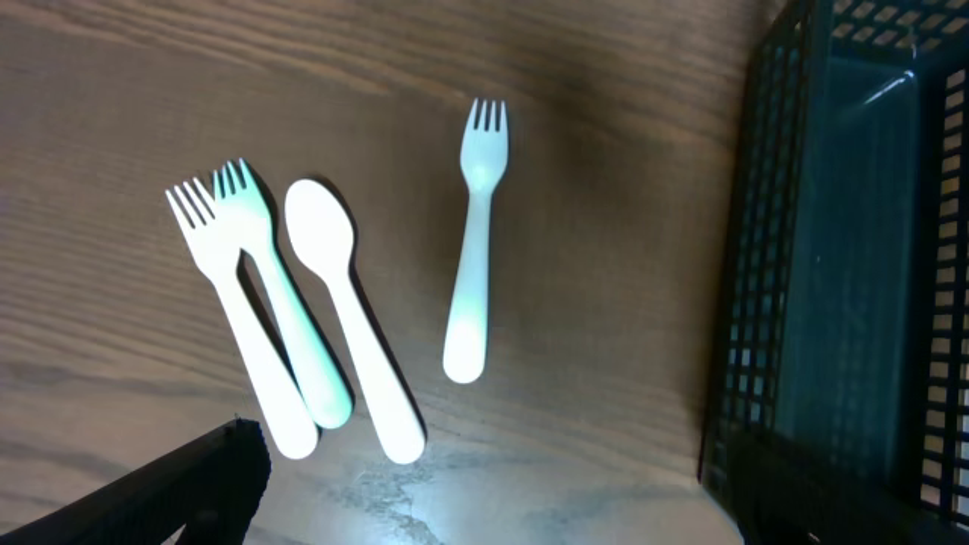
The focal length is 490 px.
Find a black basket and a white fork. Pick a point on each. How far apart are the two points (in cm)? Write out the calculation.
Black basket: at (839, 376), depth: about 26.7 cm
White fork: at (486, 130), depth: about 28.0 cm
Difference in the image plane: about 23.7 cm
Depth difference = 28.0 - 26.7 = 1.3 cm
Straight-line distance = sqrt(difference in the image plane^2 + depth difference^2) = sqrt(23.7^2 + 1.3^2) = 23.7 cm
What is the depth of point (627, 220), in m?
0.28
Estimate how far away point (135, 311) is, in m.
0.27
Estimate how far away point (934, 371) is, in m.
0.25
